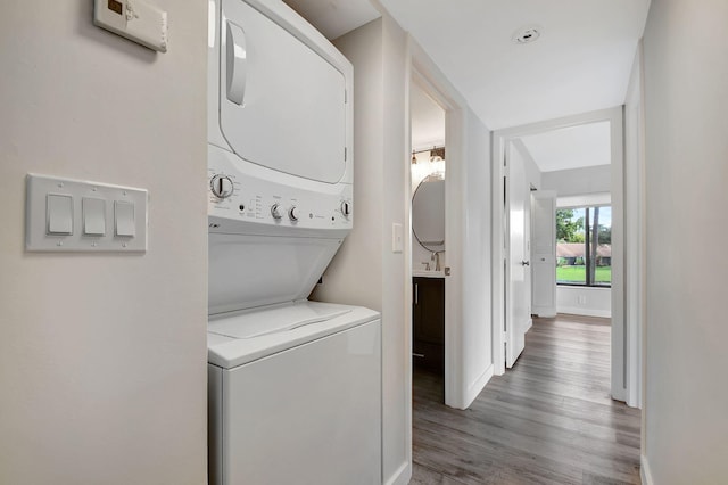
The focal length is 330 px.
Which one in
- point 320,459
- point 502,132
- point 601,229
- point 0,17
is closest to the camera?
point 0,17

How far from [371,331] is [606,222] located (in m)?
5.90

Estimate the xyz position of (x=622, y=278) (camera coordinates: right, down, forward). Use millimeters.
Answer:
(1928, 267, 2490)

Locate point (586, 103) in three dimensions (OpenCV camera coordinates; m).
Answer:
(1.67, -1.05, 2.51)

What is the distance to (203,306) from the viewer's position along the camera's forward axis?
0.78 m

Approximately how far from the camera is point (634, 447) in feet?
6.31

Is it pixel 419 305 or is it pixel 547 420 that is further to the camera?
pixel 419 305

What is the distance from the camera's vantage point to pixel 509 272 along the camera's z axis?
3098mm

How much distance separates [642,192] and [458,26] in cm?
125

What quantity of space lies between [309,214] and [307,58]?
585mm

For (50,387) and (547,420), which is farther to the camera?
(547,420)

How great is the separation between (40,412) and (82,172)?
0.41 m

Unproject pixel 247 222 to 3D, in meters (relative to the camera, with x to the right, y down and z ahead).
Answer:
(-0.36, -0.06, 1.03)

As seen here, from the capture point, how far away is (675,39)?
1.15m

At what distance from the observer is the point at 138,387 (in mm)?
671

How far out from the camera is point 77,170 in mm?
604

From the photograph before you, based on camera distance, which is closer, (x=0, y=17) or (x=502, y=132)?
(x=0, y=17)

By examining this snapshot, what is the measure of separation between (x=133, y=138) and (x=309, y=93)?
0.74 m

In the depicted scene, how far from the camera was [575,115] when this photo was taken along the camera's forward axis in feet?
8.95

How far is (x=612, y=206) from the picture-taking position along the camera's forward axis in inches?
100

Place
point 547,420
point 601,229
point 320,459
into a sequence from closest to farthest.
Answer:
point 320,459, point 547,420, point 601,229

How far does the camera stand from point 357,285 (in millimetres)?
1525

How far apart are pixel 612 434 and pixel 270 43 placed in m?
2.77
